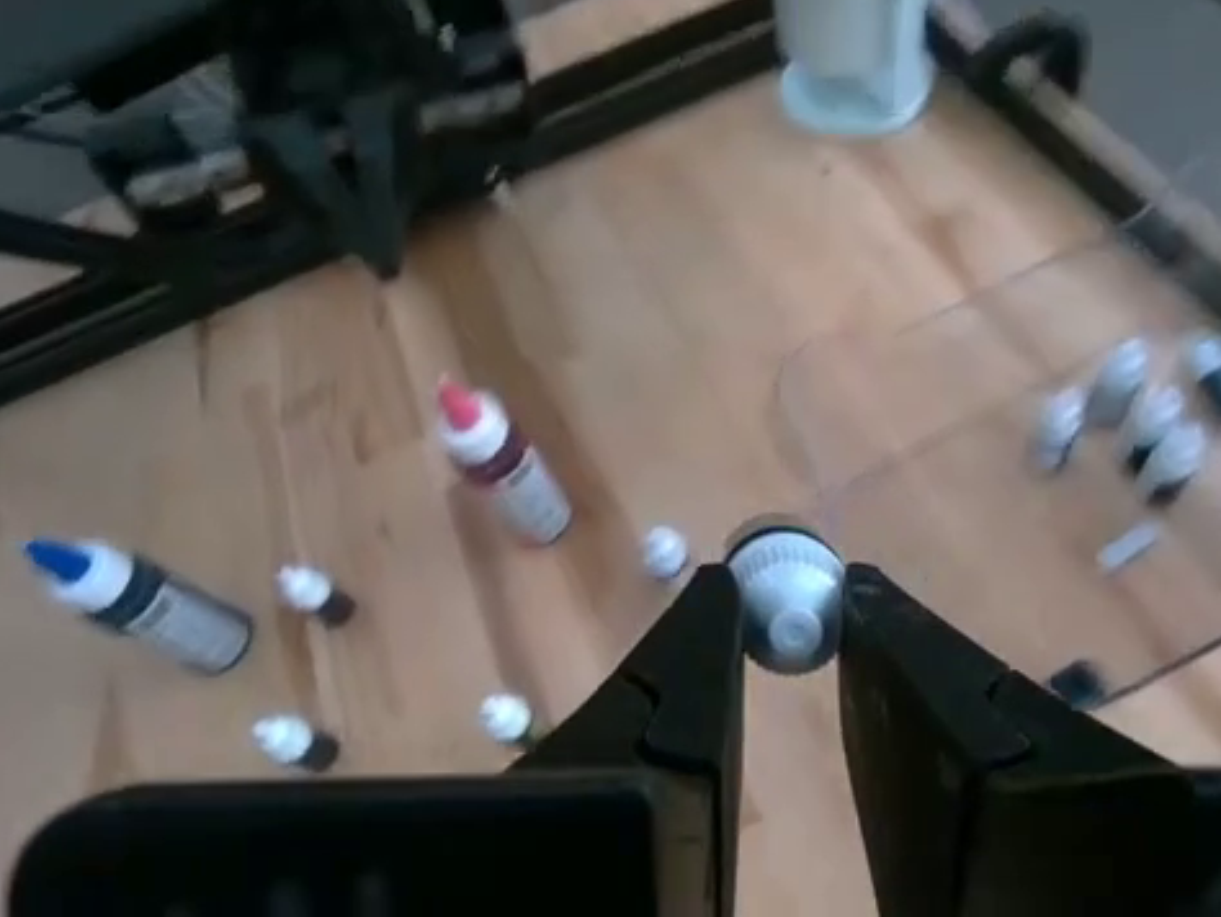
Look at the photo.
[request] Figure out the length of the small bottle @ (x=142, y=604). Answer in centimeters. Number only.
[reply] 11.2
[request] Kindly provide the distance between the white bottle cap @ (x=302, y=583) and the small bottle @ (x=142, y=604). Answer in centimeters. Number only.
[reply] 6.5
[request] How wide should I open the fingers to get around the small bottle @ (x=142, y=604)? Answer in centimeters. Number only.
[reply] 3.3
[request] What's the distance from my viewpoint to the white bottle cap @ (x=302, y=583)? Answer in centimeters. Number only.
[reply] 40.0
